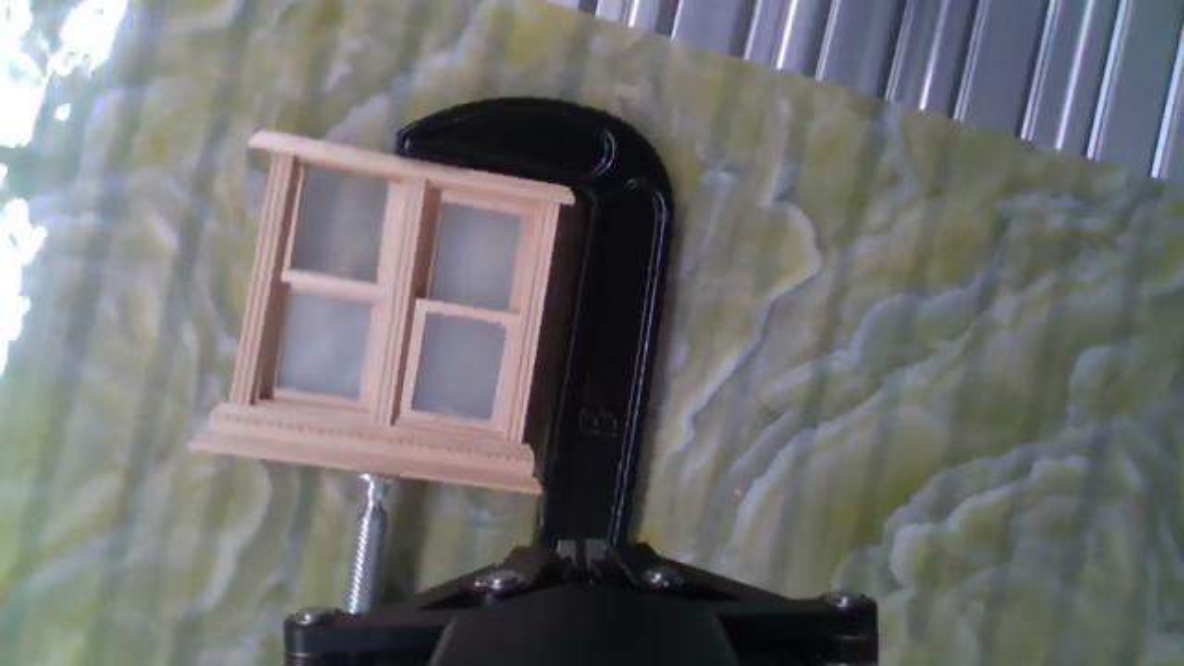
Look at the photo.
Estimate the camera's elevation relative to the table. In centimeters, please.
approx. 41.8 cm
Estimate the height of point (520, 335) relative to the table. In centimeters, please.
approx. 1.6 cm
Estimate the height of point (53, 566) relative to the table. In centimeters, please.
approx. 0.0 cm
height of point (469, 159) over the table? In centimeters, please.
approx. 2.5 cm
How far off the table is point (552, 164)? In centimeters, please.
approx. 1.8 cm
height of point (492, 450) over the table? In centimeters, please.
approx. 1.9 cm
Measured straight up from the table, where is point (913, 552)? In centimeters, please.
approx. 0.0 cm
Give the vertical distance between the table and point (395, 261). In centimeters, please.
approx. 1.8 cm
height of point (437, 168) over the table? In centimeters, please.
approx. 2.6 cm
